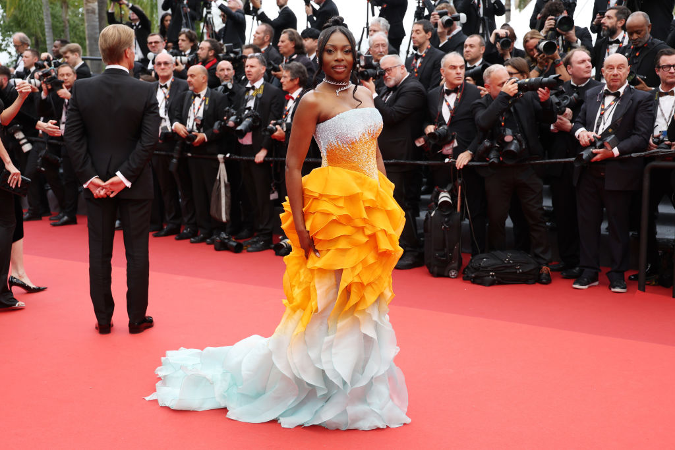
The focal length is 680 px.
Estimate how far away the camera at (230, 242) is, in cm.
719.9
